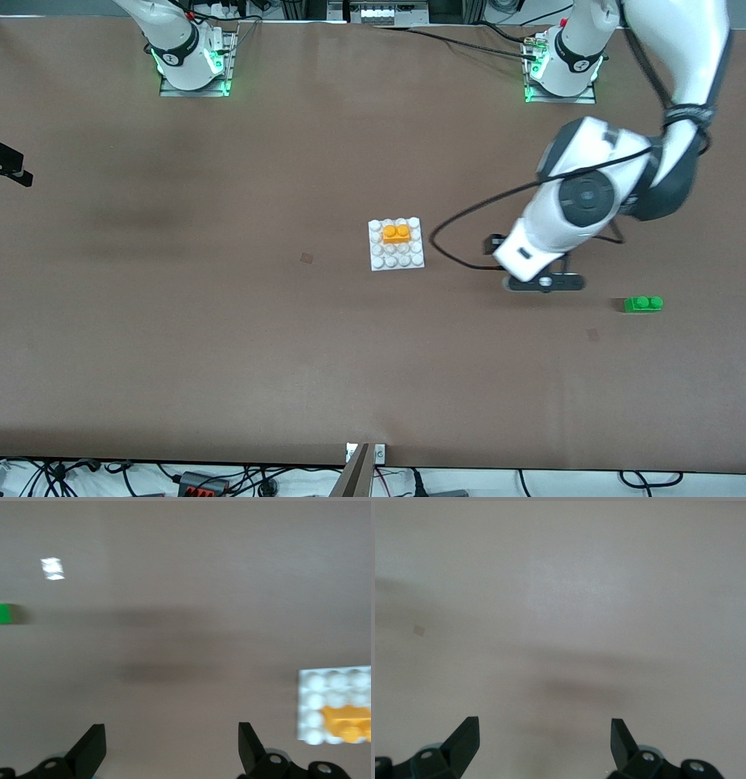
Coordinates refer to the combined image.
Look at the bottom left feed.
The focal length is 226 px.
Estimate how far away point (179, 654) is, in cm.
36.2
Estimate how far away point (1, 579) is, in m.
0.352
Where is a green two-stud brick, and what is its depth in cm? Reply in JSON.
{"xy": [5, 614], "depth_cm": 35.9}
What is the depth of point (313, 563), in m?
0.317
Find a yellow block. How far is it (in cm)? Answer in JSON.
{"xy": [347, 718], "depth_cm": 33.4}
